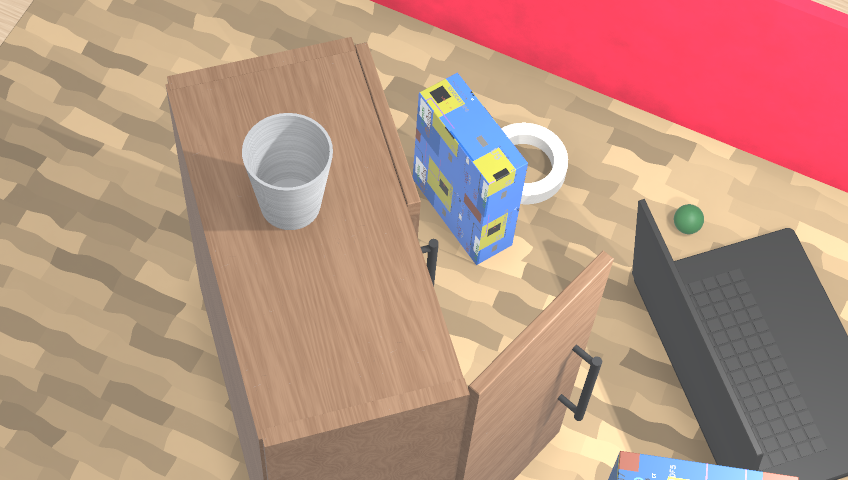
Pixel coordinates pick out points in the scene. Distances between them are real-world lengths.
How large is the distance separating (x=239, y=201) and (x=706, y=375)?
2.004 ft

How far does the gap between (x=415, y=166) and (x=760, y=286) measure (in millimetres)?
475

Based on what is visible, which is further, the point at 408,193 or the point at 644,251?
the point at 644,251

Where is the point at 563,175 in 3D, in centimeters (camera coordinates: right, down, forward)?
(18.5, -8.6, 215.9)

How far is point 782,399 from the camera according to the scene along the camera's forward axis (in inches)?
79.93

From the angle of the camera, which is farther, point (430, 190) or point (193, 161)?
point (430, 190)

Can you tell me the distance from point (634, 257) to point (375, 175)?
53.6 cm

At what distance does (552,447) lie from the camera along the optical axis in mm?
2000

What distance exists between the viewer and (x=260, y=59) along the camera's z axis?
5.563 ft

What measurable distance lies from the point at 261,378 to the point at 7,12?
1.769 m

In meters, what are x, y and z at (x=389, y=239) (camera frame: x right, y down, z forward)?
(-0.034, 0.000, 1.601)

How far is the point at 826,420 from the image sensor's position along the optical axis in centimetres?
202.0

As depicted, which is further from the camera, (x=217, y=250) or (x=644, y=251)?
(x=644, y=251)

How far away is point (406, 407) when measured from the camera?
1.517 m

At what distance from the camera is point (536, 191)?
2.145m

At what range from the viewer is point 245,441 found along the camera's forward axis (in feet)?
5.946

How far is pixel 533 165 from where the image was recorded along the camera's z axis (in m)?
2.193
